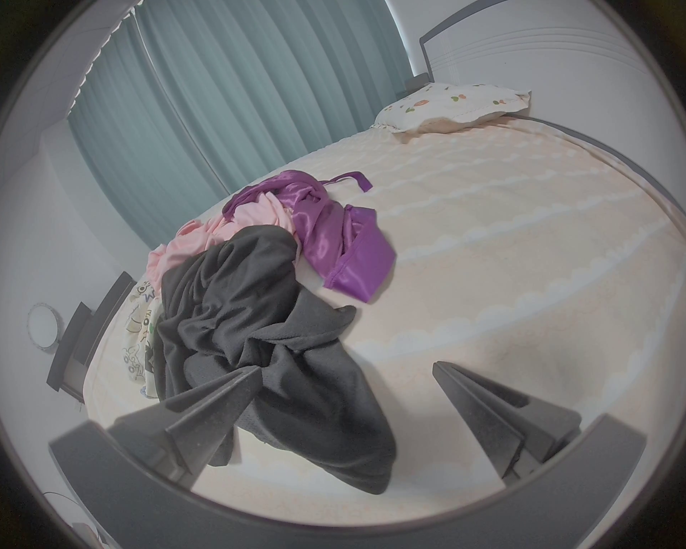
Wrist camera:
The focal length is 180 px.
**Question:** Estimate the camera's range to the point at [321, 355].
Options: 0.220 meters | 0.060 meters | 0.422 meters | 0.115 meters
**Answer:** 0.115 meters

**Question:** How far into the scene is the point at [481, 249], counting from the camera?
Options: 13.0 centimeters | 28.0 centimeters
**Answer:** 13.0 centimeters

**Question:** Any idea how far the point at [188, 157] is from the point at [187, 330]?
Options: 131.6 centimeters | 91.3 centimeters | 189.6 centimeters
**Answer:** 189.6 centimeters

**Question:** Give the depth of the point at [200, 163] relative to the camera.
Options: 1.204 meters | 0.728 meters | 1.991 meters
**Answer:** 1.204 meters

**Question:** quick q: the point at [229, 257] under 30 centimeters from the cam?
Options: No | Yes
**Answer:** Yes

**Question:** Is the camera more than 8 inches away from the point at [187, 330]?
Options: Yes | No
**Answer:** No

